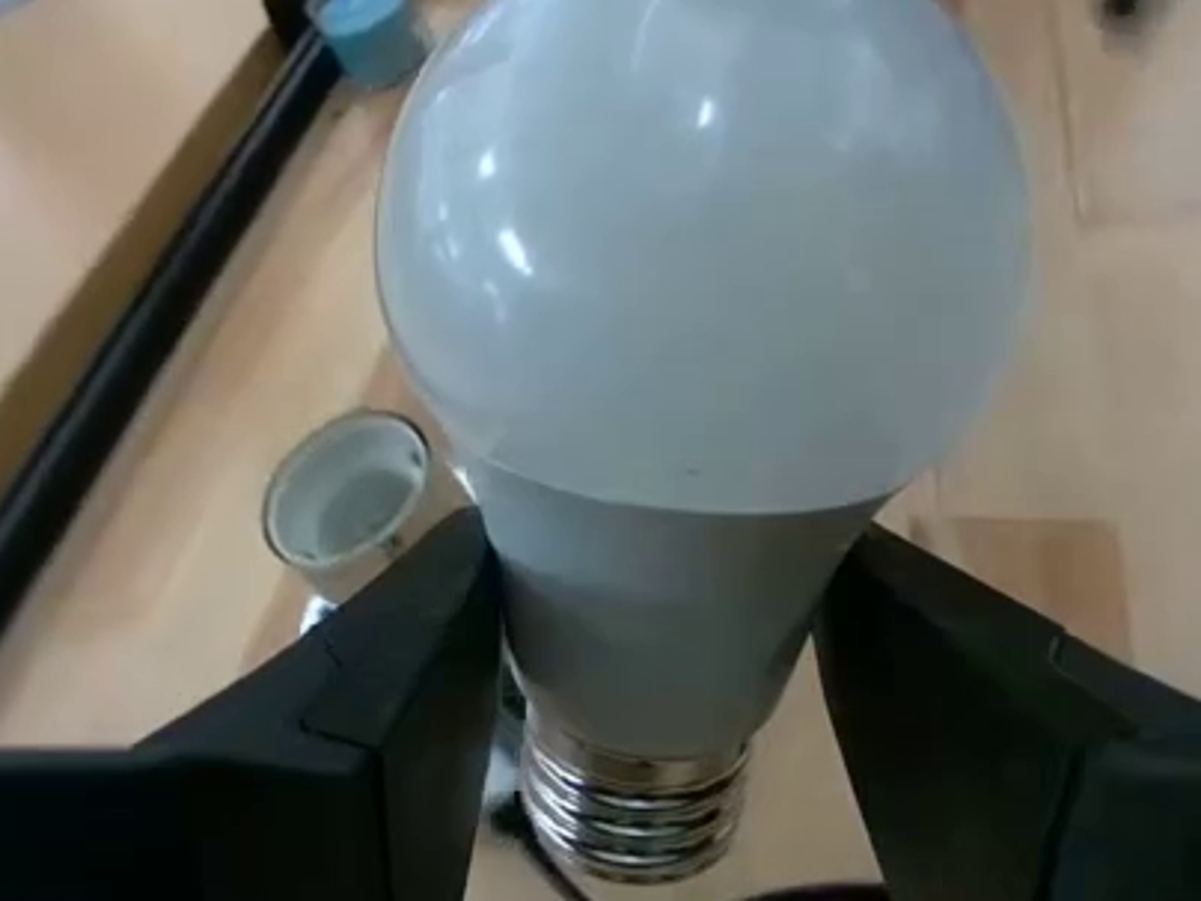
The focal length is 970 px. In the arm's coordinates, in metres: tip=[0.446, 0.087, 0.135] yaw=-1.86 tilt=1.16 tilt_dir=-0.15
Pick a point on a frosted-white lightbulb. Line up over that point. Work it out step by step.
Frosted-white lightbulb: at (697, 230)
Going straight down, the gripper lands at: (659, 551)
Error right in the image ≈ 0.015 m
Error up in the image ≈ -0.011 m (measured in the arm's xy plane; from this camera angle, the point appears above the landing spot)
Image right, in the arm's axes = (cos(yaw), sin(yaw)) = (cos(-1.86), sin(-1.86)) = (-0.285, -0.958)
Image up, in the arm's axes = (-sin(yaw), cos(yaw)) = (0.958, -0.285)
Move = error right × image right + error up × image up = 0.015 × (-0.285, -0.958) + (-0.011) × (0.958, -0.285) = (-0.015, -0.011) m
New position = tip + move = (0.446, 0.087) + (-0.015, -0.011) = (0.431, 0.076) m
Length of the move = √((-0.015)² + (-0.011)²) = 0.019 m
Already lined up (within 0.02 m)? 0.019 < 0.02, so yes
